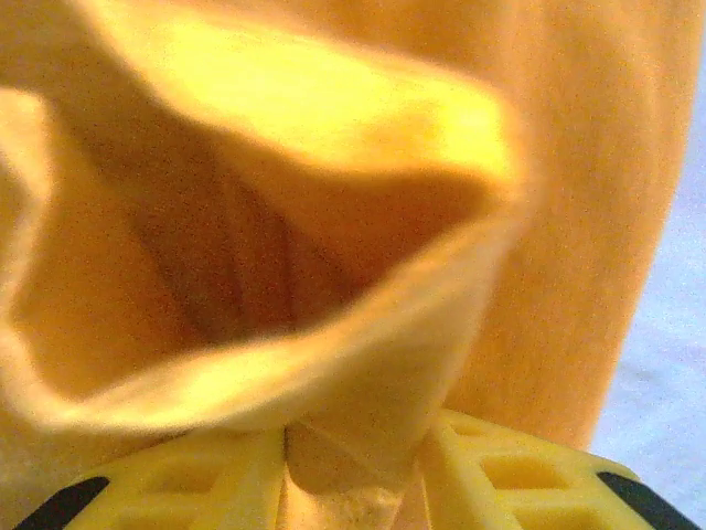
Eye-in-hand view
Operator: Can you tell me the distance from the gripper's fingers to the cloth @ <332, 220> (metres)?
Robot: About 0.045 m
